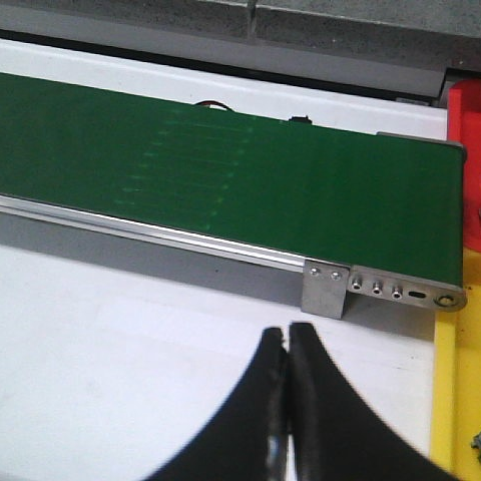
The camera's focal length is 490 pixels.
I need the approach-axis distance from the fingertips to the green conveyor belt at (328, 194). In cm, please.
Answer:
27.8 centimetres
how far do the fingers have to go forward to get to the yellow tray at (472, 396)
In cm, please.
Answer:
19.5 centimetres
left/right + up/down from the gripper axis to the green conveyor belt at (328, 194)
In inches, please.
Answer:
right by 1.2 inches / down by 1.6 inches
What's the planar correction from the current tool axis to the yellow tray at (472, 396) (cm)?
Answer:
right by 13.1 centimetres / down by 16.7 centimetres
